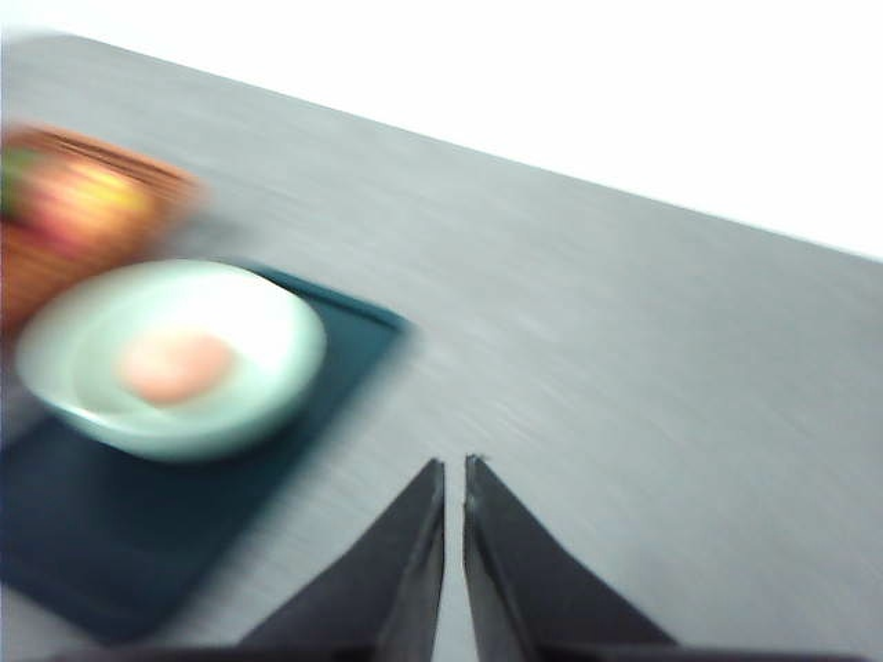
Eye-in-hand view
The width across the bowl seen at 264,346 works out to 12.6 cm.
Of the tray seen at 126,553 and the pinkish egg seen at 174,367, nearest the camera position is the tray.
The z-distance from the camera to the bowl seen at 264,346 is 36.5 cm.
